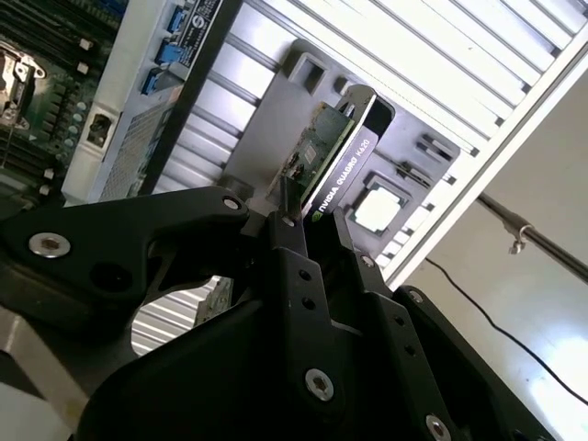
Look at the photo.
**distance from camera to point [151, 67], in centimeters? Leave out the unit.**
22.0

**How much distance separates the camera from point [203, 94], in centimeters? Leave out the unit.**
36.9

**I need the actual distance from point [217, 98] to point [203, 94], not the on-screen one. [centimeters] Leave out the unit.**
1.4

**camera to point [472, 234] distance pls
[centimeters] Leave out the unit.**
147.1

**How much farther than point [217, 98] is point [174, 310] from the camera, in centimeters? Leave out the unit.**
11.8

